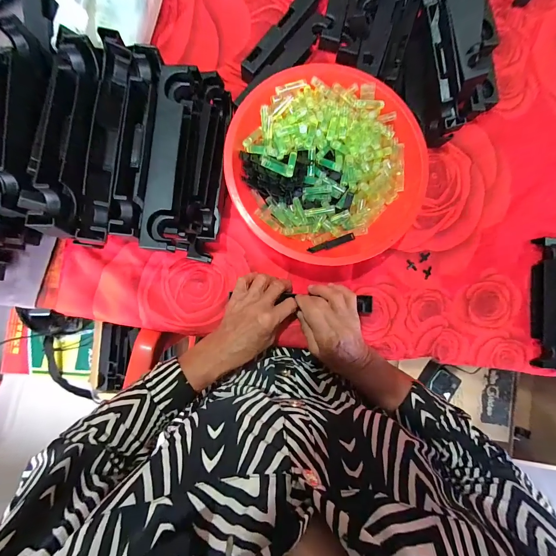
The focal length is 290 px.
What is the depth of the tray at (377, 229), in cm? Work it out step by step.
Edge pixels: (223, 165), (428, 165)
Physical size ≈ 27.5 cm
Size in the image = 428 - 223 = 205 px
Depth = focal length · physical size / size in the image = 290 · 27.5 / 205 = 38.9 cm
